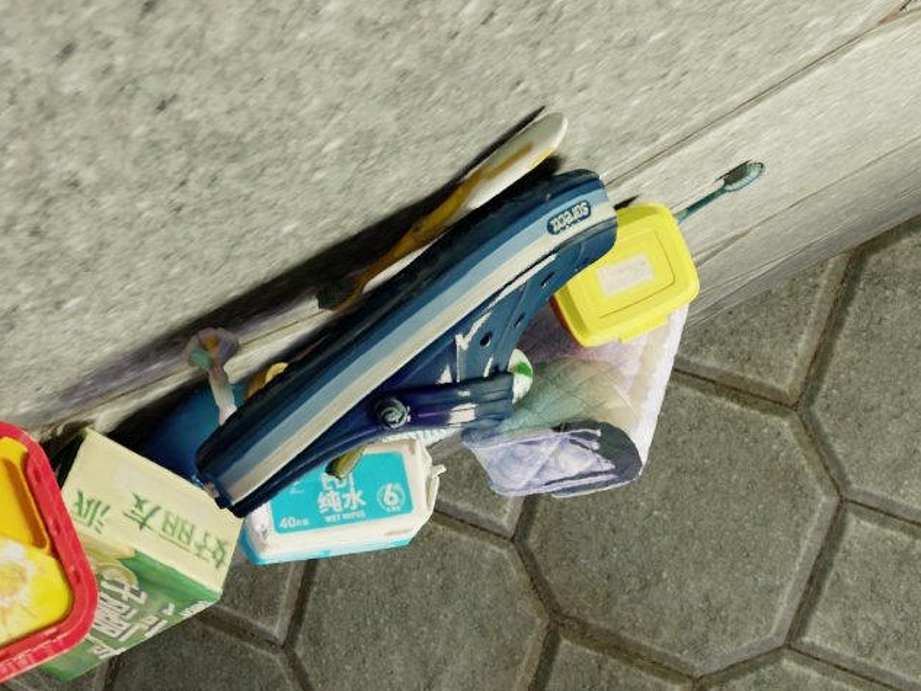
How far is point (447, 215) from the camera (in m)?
0.622
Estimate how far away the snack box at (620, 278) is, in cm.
90.3
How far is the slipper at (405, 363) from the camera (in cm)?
65.9
